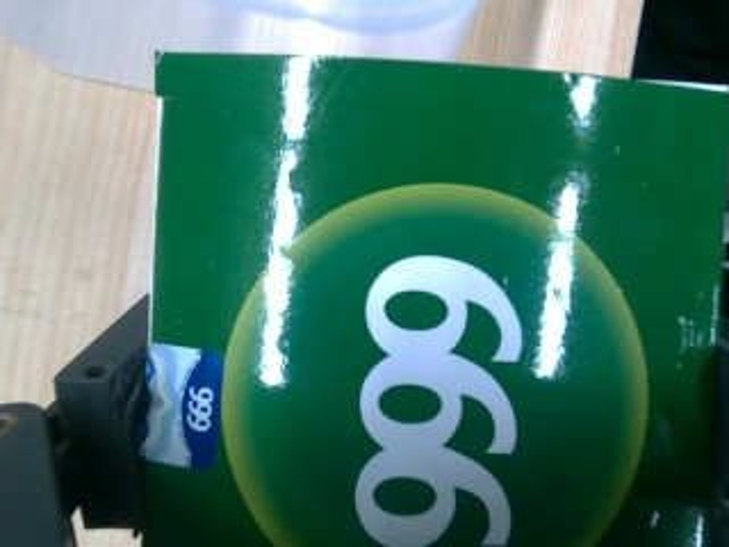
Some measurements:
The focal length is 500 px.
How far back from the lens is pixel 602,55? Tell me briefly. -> Pixel 602,55 is at a depth of 0.196 metres.
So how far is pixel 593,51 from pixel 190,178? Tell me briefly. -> Between pixel 593,51 and pixel 190,178, the distance is 0.187 metres.
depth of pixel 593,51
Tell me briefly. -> Looking through the camera, pixel 593,51 is about 0.197 metres away.
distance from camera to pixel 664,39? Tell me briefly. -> Pixel 664,39 has a depth from the camera of 0.269 metres.
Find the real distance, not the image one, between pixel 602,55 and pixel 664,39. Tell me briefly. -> The actual distance between pixel 602,55 and pixel 664,39 is close to 0.107 metres.
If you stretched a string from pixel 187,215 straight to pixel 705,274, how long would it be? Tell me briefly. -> Pixel 187,215 and pixel 705,274 sit about 0.073 metres from each other.
